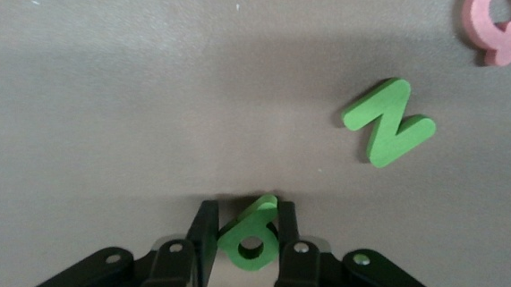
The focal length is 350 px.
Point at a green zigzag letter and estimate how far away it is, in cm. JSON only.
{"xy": [394, 137], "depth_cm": 14.9}
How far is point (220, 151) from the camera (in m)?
0.16
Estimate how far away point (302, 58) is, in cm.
15.2
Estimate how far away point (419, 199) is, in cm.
16.2
